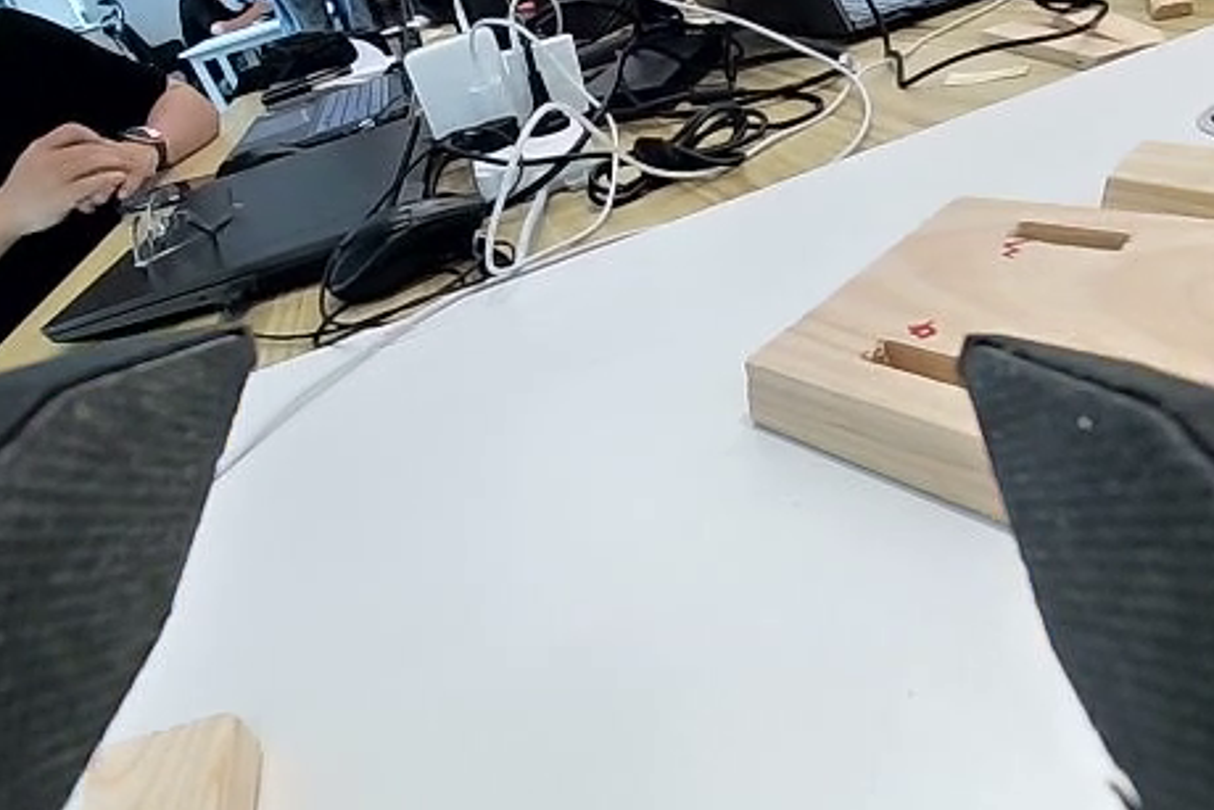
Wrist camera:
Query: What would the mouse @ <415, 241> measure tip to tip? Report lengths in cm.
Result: 10.8
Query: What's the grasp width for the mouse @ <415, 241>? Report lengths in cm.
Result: 4.8
